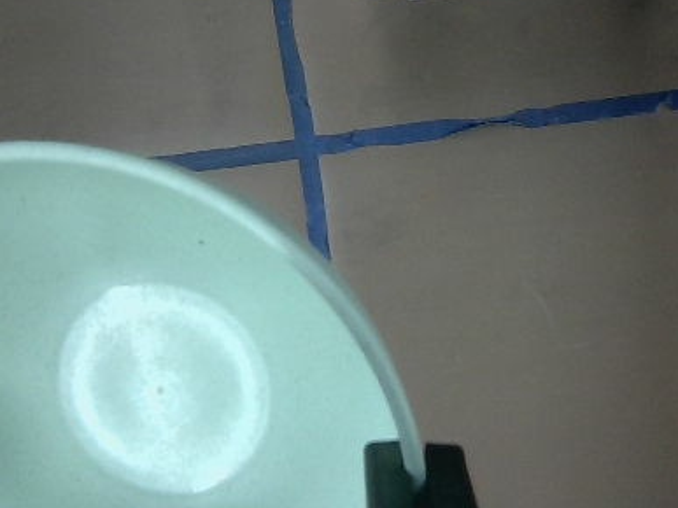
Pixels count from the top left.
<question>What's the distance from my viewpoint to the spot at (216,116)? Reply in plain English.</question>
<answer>I'd estimate 0.395 metres.</answer>
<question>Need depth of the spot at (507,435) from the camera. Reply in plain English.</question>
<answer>That's 0.440 metres.</answer>
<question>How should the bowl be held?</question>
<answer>Grip it firmly by the rim and keep it level.</answer>
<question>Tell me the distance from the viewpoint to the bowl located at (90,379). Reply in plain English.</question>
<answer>Depth: 0.195 metres.</answer>
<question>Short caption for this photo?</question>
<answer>Gripper holding a bowl over a taped surface</answer>
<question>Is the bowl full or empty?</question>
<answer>It looks empty</answer>
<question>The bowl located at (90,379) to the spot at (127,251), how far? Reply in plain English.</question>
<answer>I get 0.038 metres.</answer>
